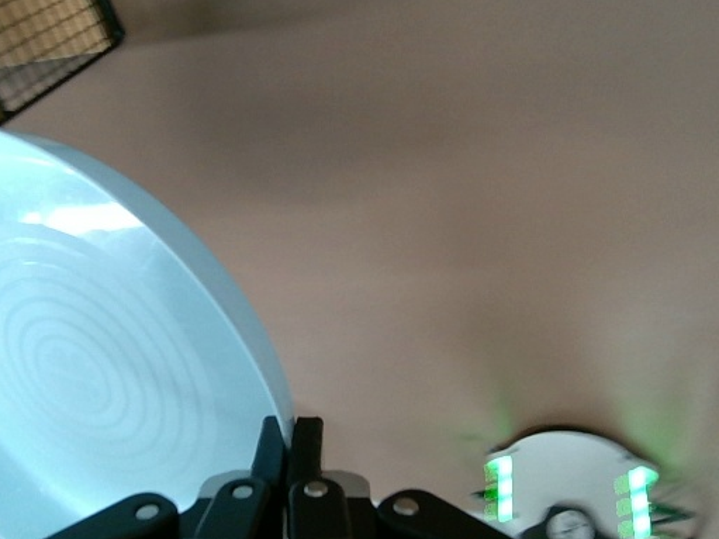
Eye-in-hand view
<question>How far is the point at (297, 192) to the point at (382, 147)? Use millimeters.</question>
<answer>101mm</answer>
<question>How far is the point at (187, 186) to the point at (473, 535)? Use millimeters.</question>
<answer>503mm</answer>
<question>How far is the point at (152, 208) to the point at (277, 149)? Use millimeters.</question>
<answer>370mm</answer>
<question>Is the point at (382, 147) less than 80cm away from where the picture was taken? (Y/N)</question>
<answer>Y</answer>
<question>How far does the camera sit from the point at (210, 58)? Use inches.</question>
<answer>17.4in</answer>
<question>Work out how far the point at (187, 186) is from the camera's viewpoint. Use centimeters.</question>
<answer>54.6cm</answer>
